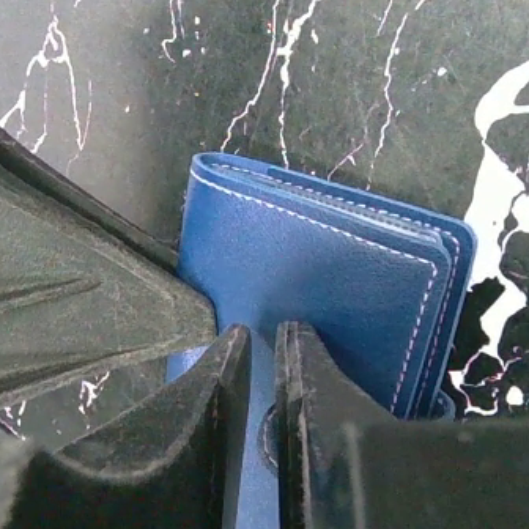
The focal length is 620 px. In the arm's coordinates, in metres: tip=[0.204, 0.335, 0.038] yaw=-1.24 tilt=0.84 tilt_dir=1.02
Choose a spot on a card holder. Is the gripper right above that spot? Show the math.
Card holder: at (328, 276)
Going straight down, the gripper lands at: (278, 326)
Gap right in the image: about 0.014 m
Gap up in the image: about 0.015 m
Image right, in the arm's axes = (cos(yaw), sin(yaw)) = (cos(-1.24), sin(-1.24)) = (0.325, -0.946)
Image up, in the arm's axes = (-sin(yaw), cos(yaw)) = (0.946, 0.325)
Move = gap right * image right + gap up * image up = 0.014 * (0.325, -0.946) + 0.015 * (0.946, 0.325) = (0.019, -0.008) m
New position = tip + move = (0.204, 0.335) + (0.019, -0.008) = (0.223, 0.327) m
Length of the move = sqrt(0.019^2 + (-0.008)^2) = 0.021 m
Lined up (within 0.02 m)? 0.021 >= 0.02, so no
